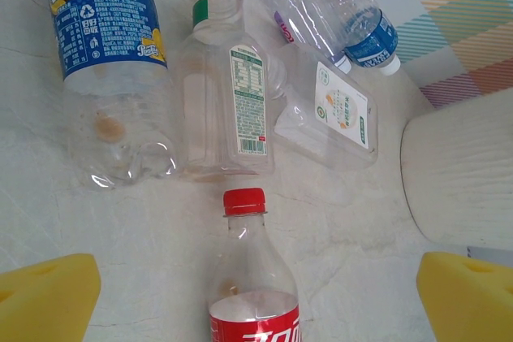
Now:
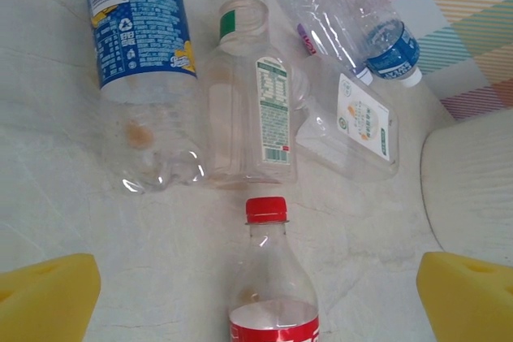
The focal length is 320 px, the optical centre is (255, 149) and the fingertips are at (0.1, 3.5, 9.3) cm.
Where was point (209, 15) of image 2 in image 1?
[182, 3]
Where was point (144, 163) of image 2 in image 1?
[113, 157]
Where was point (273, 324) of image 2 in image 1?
[254, 316]
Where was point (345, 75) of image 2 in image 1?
[323, 63]
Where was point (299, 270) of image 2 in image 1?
[279, 261]
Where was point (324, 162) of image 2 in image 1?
[303, 152]
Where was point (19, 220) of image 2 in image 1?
out of view
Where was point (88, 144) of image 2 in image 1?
[53, 138]
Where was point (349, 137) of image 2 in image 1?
[327, 126]
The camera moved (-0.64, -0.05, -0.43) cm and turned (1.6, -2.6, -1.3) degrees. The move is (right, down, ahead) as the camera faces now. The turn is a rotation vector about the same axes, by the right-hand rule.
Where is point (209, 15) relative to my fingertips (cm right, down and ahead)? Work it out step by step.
Same point in image 1: (182, 3)
Lens distortion: small
With the camera's turn undone = (182, 3) rotated by (-1.6, 2.6, 1.3) degrees = (201, 13)
Disparity in x = 201 - 209 = -8 px, too small to triangulate
Depth ≈ 27.5 cm
Right of the camera = (x - centre x) × depth / focal length = (209 - 255) × 27.5 / 320 = -4.0 cm
Down from the camera = (y - centre y) × depth / focal length = (15 - 149) × 27.5 / 320 = -11.5 cm
From the fingertips = (right, down, depth) - fingertips = (-4.0, -11.5, 27.5) - (0.1, 3.5, 9.3) = (-4.1, -15.0, 18.2) cm
Between the fingers? no
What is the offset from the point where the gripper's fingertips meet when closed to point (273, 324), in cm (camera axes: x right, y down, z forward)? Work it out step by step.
Same point in image 1: (254, 316)
Lens distortion: small
With the camera's turn undone = (254, 316) rotated by (-1.6, 2.6, 1.3) degrees = (265, 328)
Disparity in x = 265 - 273 = -8 px, too small to triangulate
Depth ≈ 19.6 cm
Right of the camera = (x - centre x) × depth / focal length = (273 - 255) × 19.6 / 320 = 1.1 cm
Down from the camera = (y - centre y) × depth / focal length = (324 - 149) × 19.6 / 320 = 10.7 cm
From the fingertips = (right, down, depth) - fingertips = (1.1, 10.7, 19.6) - (0.1, 3.5, 9.3) = (1.0, 7.2, 10.3) cm
Between the fingers? no
